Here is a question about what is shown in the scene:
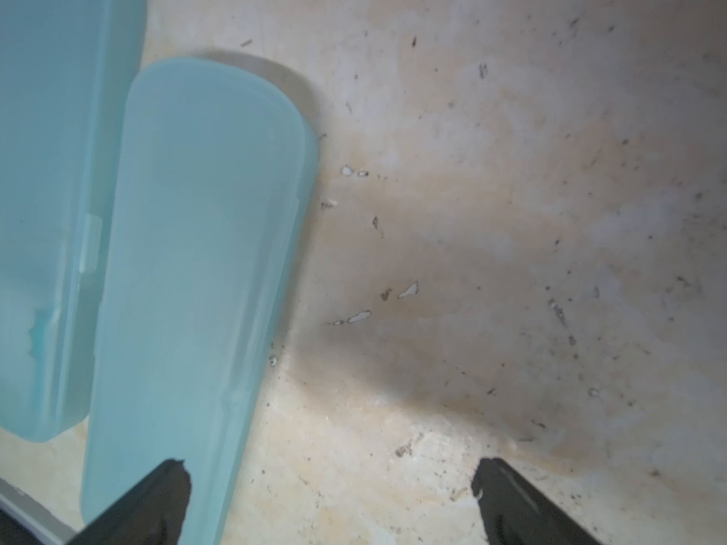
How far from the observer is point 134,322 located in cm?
13.0

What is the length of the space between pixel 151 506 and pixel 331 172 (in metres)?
0.107

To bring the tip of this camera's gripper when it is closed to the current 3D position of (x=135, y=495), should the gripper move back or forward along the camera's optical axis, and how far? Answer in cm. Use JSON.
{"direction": "back", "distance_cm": 2.6}

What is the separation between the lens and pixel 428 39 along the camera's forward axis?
106 mm

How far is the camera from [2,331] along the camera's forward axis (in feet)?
0.434

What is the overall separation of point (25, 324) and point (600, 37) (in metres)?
0.250

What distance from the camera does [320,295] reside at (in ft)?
0.394

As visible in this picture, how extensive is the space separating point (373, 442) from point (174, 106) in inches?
5.87

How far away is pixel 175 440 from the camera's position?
13.1 cm

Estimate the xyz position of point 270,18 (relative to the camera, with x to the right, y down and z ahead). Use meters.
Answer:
(-0.035, -0.087, 0.113)

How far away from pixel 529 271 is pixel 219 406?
13.1 centimetres

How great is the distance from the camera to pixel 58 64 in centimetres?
11.6

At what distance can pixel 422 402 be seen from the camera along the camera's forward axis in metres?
0.119

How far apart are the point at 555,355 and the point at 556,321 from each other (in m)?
0.011

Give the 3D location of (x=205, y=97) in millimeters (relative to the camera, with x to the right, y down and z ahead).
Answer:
(-62, -63, 115)

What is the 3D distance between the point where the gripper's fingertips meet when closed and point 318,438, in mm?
38

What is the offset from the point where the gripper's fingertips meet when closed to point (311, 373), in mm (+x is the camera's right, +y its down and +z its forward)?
(-13, -15, 32)

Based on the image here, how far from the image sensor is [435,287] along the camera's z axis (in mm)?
114

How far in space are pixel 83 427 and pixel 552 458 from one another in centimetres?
22.6

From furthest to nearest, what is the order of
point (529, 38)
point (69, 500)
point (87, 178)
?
point (69, 500)
point (87, 178)
point (529, 38)

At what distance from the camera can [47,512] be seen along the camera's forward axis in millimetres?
165

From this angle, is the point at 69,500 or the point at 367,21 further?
the point at 69,500

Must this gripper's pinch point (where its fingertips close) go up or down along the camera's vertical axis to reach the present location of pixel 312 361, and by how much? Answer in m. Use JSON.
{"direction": "up", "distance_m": 0.020}

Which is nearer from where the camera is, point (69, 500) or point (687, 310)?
point (687, 310)

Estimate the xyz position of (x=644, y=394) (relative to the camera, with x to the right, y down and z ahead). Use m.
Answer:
(0.091, 0.037, 0.108)

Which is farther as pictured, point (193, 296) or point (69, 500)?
point (69, 500)

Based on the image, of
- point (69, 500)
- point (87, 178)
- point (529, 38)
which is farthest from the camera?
point (69, 500)
